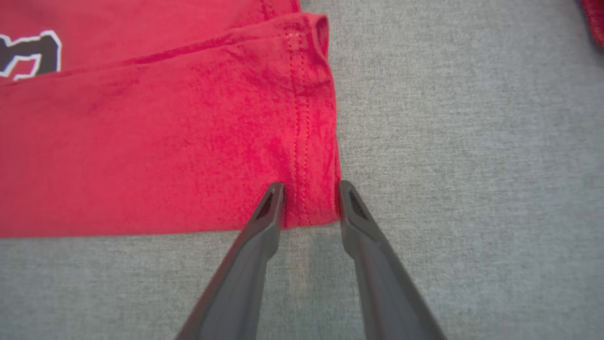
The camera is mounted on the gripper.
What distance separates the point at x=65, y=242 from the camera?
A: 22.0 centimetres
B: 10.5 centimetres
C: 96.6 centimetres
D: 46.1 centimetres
B
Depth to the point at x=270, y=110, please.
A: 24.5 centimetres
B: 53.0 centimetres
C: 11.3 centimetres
C
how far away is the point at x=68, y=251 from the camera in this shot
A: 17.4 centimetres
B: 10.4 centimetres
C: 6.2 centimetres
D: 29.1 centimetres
B
